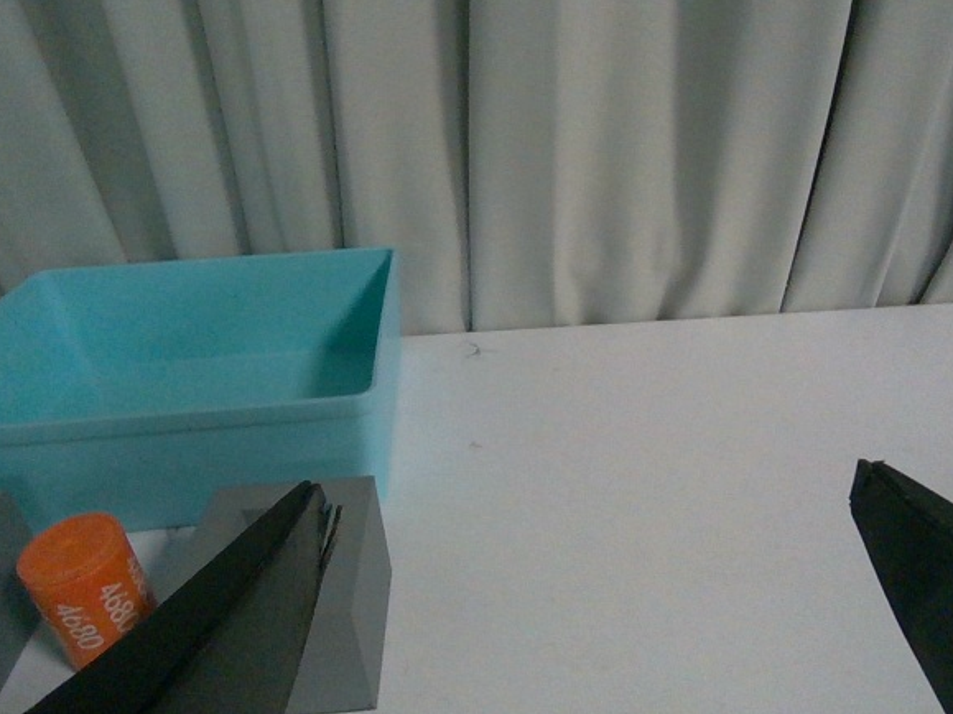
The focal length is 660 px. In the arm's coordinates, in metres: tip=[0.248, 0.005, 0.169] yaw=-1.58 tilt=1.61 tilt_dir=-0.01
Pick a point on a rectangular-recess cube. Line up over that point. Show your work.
Rectangular-recess cube: at (353, 612)
Spot straight below the gripper: below the picture
Gap right in the picture ≈ -0.085 m
Gap up in the picture ≈ 0.126 m
Picture right, in the arm's axes = (cos(yaw), sin(yaw)) = (cos(-1.58), sin(-1.58)) = (-0.009, -1.000)
Picture up, in the arm's axes = (-sin(yaw), cos(yaw)) = (1.000, -0.009)
Move = gap right * picture right + gap up * picture up = -0.085 * (-0.009, -1.000) + 0.126 * (1.000, -0.009) = (0.127, 0.084) m
New position = tip + move = (0.248, 0.005) + (0.127, 0.084) = (0.375, 0.089) m
Distance to move = sqrt(0.127^2 + 0.084^2) = 0.152 m
Lined up already (within 0.02 m)? 0.152 >= 0.02, so no
